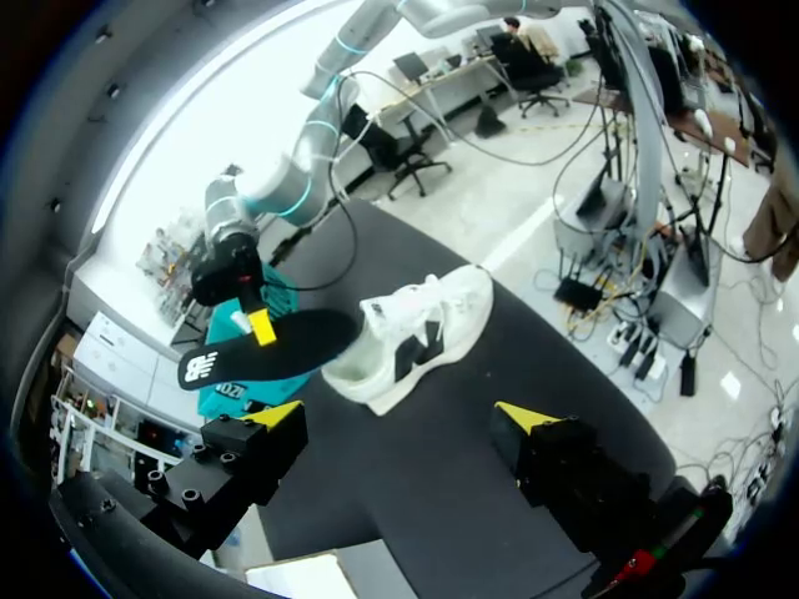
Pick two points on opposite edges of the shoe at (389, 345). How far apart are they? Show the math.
Physical size: about 28.3 cm
Endpoints: (332, 387), (487, 274)
Size in the image = sqrt((487 - 332)^2 + (387 - 274)^2) = 192 px
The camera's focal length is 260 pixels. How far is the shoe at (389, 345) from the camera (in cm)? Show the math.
Distance from the camera = focal length * physical size / size in the image = 260 * 28.3 / 192 = 38.3 cm
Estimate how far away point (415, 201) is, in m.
2.225
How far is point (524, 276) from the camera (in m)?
1.256
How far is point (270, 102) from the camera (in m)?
2.042
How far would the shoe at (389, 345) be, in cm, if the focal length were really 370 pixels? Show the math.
Distance from the camera = focal length * physical size / size in the image = 370 * 28.3 / 192 = 54.5 cm
